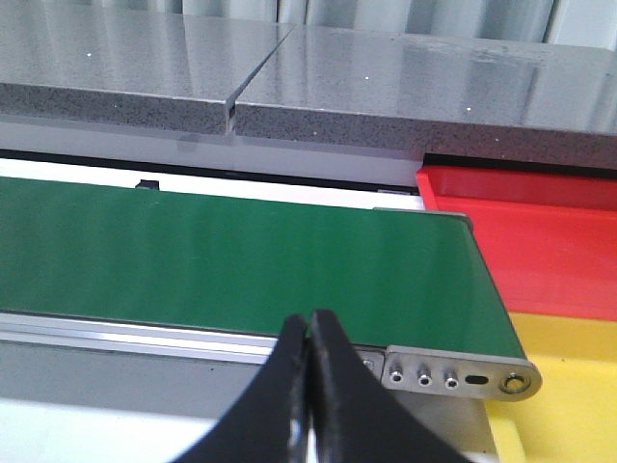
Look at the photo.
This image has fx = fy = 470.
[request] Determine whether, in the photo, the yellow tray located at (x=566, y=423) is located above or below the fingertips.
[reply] below
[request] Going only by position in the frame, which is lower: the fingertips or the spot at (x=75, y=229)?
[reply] the fingertips
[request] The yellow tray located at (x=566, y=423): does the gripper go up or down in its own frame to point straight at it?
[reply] down
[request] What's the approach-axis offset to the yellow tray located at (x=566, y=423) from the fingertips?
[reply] about 13.6cm
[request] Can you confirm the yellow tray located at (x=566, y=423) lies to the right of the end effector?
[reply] yes
